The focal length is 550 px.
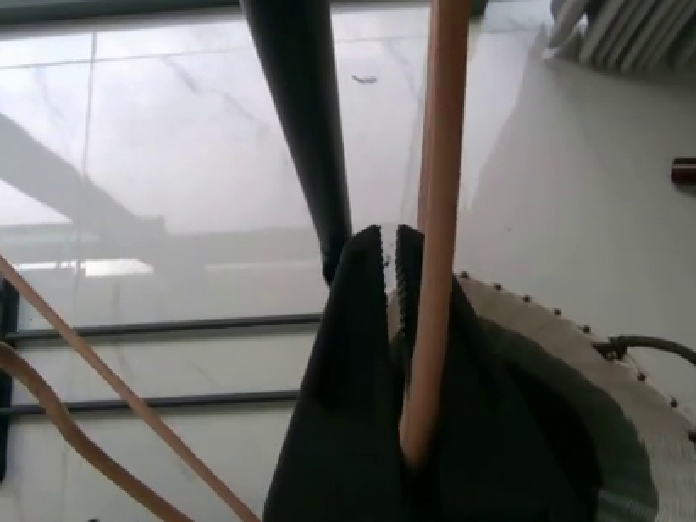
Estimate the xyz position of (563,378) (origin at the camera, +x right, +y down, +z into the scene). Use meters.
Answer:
(0.319, 0.173, 0.814)

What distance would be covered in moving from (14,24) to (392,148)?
91.5cm

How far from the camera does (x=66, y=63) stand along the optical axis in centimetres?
122.6

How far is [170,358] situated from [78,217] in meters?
0.36

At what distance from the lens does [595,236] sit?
3.614ft

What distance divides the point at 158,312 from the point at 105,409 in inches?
8.18

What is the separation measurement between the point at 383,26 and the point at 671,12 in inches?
22.17

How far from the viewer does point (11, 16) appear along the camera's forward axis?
121.7 centimetres

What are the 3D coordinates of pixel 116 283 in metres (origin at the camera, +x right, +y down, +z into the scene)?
(-0.470, 0.046, 1.109)

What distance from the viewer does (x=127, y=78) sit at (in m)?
1.21

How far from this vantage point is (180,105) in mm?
1193

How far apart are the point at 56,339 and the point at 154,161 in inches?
16.37

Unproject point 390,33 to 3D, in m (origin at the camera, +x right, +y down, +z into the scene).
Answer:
(0.095, -0.507, 1.216)

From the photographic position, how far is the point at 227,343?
42.50 inches

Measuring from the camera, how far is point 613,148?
1144 mm

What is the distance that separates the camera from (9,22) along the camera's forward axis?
1.23 meters

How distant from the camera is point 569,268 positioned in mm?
1088

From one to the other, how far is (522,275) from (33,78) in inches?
45.39
